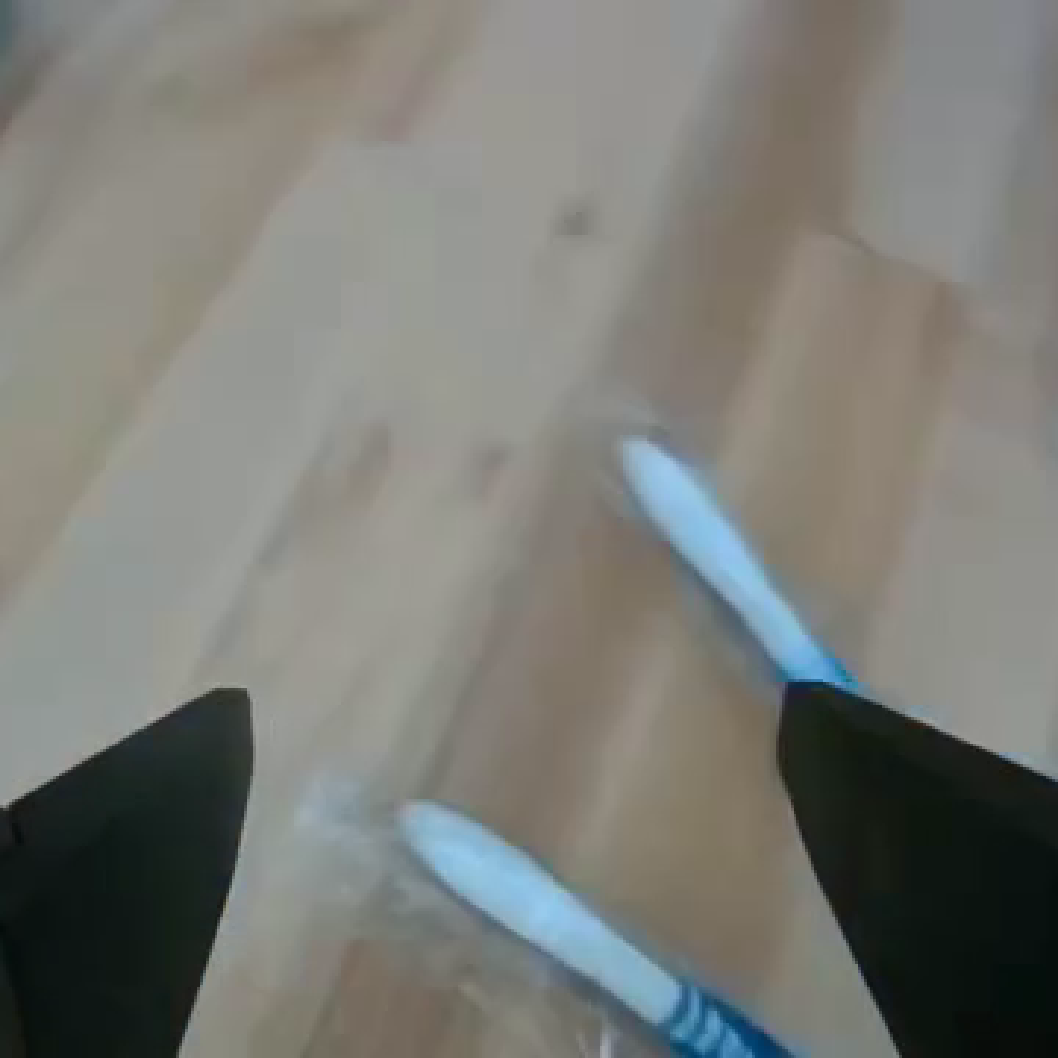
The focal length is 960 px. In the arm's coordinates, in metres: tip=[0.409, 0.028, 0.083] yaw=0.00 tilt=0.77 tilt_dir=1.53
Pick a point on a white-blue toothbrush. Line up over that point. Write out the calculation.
White-blue toothbrush: at (483, 868)
Where the gripper would land: (474, 817)
Error right in the image ≈ 0.001 m
Error up in the image ≈ -0.010 m
Image right, in the arm's axes = (cos(yaw), sin(yaw)) = (cos(0.00), sin(0.00)) = (1.000, 0.000)
Image up, in the arm's axes = (-sin(yaw), cos(yaw)) = (0.000, 1.000)
Move = error right × image right + error up × image up = 0.001 × (1.000, 0.000) + (-0.010) × (0.000, 1.000) = (0.001, -0.010) m
Target = tip + move = (0.409, 0.028) + (0.001, -0.010) = (0.410, 0.018) m
Length of the move = √(0.001² + (-0.010)²) = 0.010 m
Lined up already (within 0.02 m)? 0.010 < 0.02, so yes
